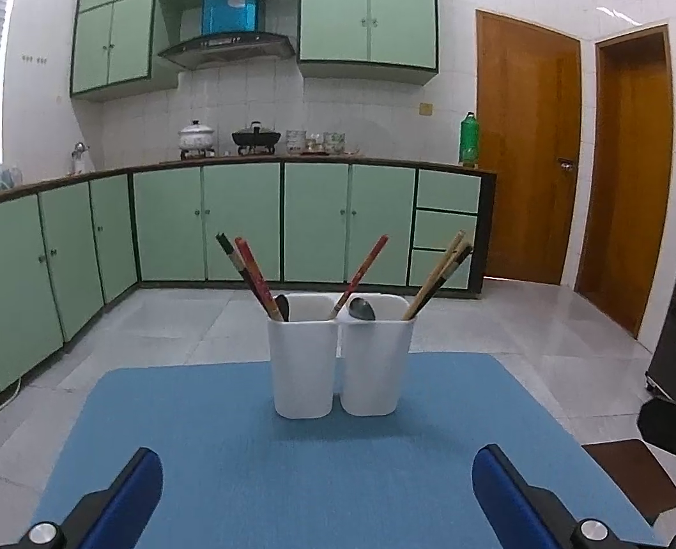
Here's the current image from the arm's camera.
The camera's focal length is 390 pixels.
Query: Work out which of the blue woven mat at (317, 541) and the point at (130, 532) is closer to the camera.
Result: point at (130, 532)
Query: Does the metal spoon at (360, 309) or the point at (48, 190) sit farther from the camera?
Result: point at (48, 190)
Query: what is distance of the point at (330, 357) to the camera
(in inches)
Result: 15.3
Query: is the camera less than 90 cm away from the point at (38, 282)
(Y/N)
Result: N
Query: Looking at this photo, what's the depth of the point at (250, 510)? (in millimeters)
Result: 279
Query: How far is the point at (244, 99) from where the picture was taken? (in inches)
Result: 98.1
